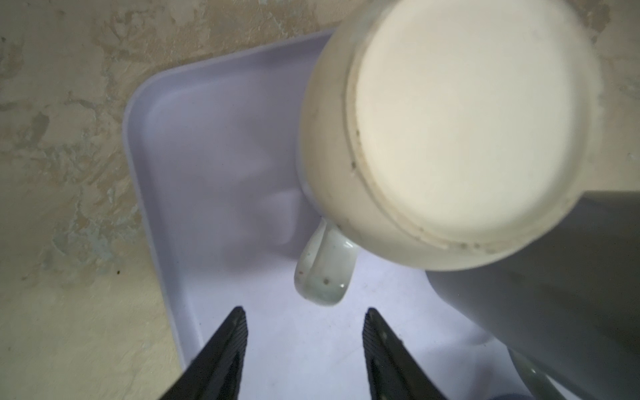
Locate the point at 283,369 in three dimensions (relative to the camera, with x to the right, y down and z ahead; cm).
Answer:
(-1.5, 10.8, 14.7)

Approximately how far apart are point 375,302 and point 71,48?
0.249 meters

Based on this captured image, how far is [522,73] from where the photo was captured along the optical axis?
0.057m

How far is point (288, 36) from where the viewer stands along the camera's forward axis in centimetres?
15.0

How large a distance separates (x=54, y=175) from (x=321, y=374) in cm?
20.9

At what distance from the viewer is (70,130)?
14.2 centimetres

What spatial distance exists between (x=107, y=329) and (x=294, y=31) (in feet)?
0.716

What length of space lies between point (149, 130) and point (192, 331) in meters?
0.121

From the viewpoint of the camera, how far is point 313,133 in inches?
2.49

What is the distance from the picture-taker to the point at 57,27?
141mm

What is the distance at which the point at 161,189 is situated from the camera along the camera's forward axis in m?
0.141

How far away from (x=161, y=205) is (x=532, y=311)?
188mm

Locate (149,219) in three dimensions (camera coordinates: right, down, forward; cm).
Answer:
(-9.2, 1.5, 13.1)

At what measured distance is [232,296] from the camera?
144 millimetres

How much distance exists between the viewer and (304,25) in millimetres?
150

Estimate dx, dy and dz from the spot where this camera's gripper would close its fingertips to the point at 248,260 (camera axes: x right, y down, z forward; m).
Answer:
(-0.037, -0.010, 0.051)

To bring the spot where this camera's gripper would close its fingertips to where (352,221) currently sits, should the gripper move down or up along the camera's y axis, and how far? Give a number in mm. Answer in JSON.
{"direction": "up", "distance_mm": 43}

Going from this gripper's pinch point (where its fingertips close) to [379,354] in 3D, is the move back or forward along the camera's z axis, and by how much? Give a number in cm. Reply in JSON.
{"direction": "back", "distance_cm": 2.2}

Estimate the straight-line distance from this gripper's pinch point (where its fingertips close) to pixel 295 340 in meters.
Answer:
0.067

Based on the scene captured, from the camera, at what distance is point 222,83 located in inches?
5.65

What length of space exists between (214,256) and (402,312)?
0.130m

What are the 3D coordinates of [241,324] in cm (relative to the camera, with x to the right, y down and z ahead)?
(-2.5, 4.7, 8.6)
